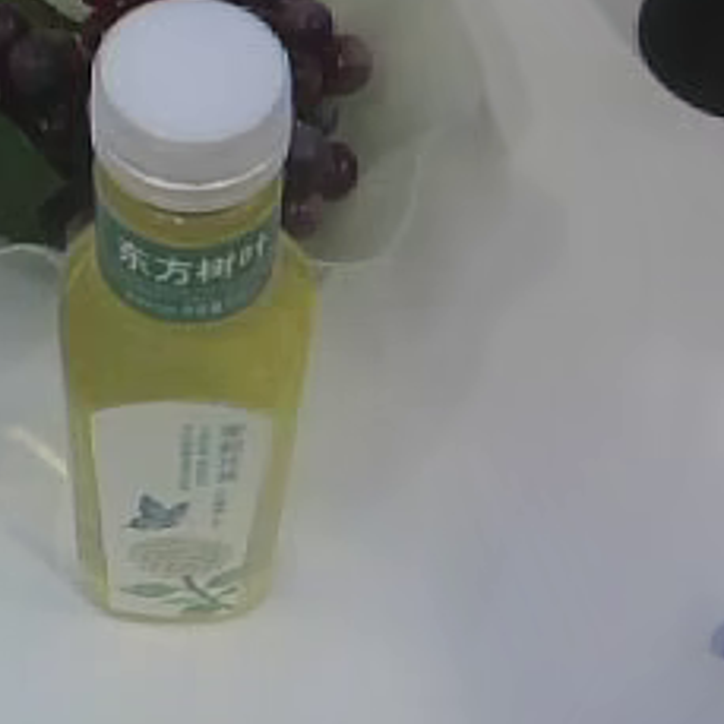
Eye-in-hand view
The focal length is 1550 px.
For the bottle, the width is 5.8 cm.
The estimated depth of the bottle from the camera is 33.4 cm.
